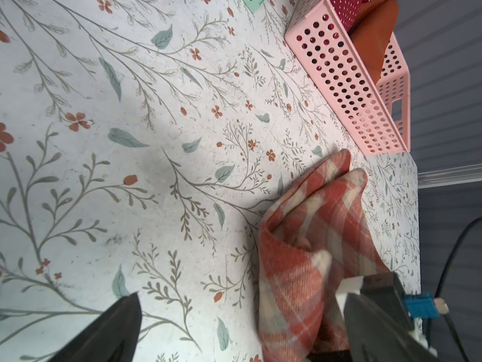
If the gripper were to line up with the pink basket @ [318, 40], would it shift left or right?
right

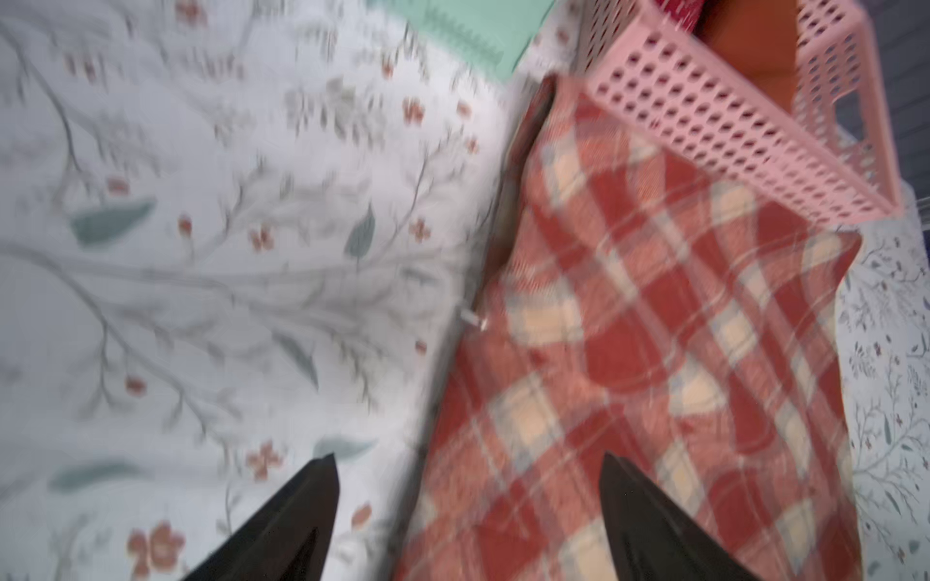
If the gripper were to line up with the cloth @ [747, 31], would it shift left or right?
right

